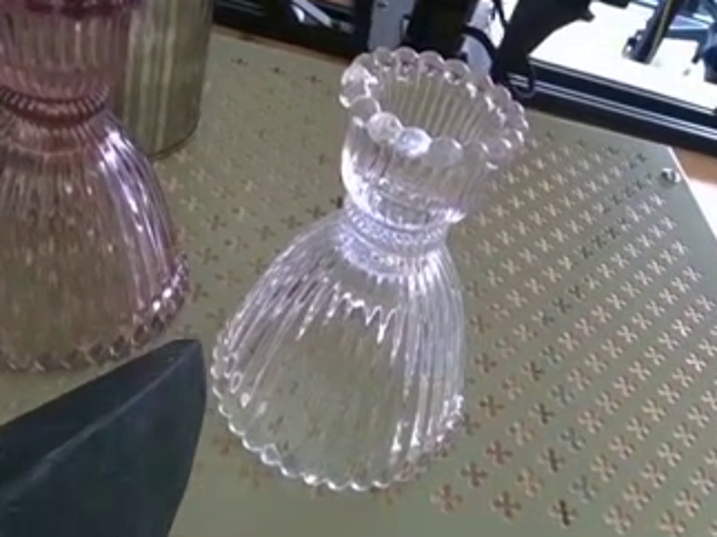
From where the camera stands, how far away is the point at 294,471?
0.19 m

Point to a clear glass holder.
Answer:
(360,300)

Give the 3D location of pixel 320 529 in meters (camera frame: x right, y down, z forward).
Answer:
(-0.009, 0.063, 0.179)

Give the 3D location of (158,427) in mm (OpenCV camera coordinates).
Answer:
(-25, 20, 92)

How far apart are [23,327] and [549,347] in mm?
152

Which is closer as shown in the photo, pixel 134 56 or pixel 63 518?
pixel 63 518

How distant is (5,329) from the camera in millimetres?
186

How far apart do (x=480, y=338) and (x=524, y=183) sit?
88mm

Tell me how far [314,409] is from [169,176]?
112 millimetres

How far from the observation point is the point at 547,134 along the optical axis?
0.32 meters

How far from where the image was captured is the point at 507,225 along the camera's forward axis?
0.870 ft

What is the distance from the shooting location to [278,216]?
0.824 feet

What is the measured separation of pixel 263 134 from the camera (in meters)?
0.28

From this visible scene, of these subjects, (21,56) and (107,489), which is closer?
(107,489)

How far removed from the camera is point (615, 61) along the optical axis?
2.552ft

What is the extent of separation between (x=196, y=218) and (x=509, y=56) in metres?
0.26

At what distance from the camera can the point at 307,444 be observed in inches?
7.23

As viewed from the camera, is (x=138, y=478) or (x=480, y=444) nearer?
(x=138, y=478)
